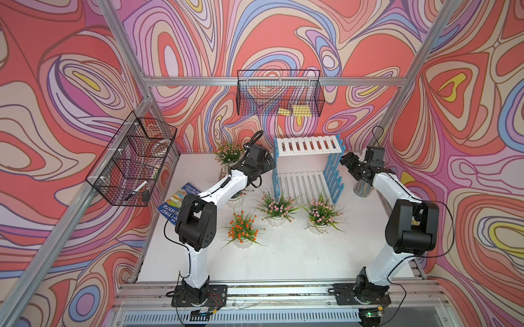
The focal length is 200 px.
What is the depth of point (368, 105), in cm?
103.7
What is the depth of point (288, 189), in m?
1.045
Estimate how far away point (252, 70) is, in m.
0.901
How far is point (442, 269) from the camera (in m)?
0.755
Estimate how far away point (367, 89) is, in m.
0.980
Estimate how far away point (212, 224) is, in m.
0.514
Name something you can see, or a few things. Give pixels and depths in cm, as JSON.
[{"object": "orange flower pot front", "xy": [240, 232], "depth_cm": 75.2}, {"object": "yellow sponge", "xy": [297, 112], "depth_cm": 85.0}, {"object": "aluminium base rail", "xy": [434, 306], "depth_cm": 73.0}]
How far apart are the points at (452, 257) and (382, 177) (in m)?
0.420
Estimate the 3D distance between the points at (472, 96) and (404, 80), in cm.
32.1
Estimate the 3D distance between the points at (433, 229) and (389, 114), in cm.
74.8
